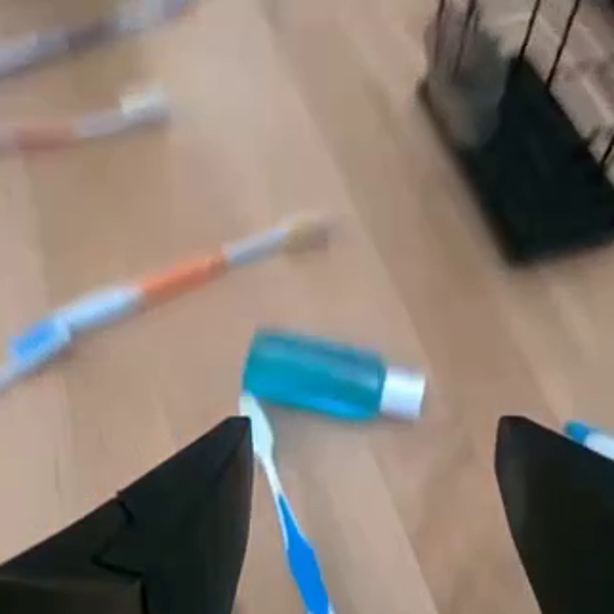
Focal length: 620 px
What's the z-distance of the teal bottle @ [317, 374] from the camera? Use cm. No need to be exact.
around 31 centimetres
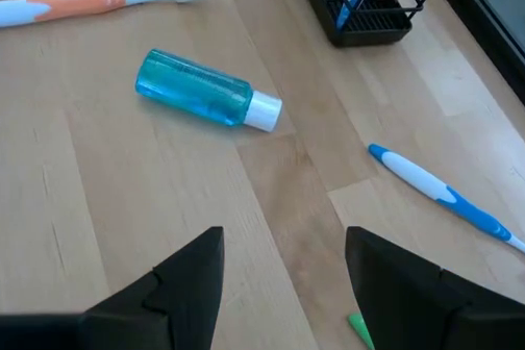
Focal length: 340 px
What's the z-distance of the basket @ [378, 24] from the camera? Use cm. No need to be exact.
around 28 centimetres
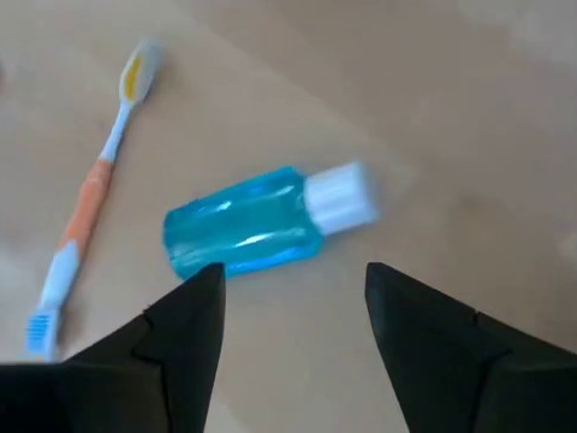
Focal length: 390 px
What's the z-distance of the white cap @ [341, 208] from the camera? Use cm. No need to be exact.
around 13 centimetres
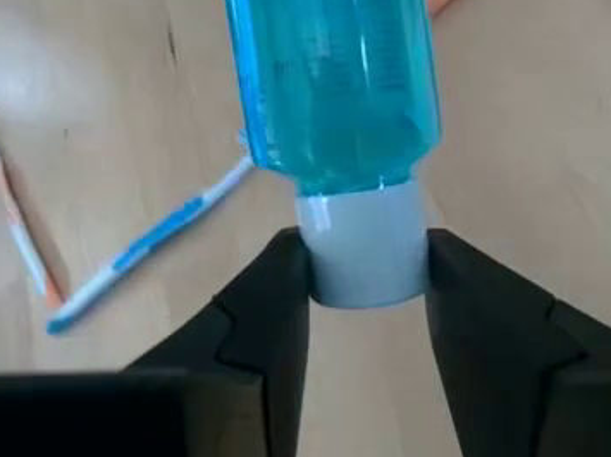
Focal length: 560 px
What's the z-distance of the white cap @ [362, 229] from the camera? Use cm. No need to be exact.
around 9 centimetres
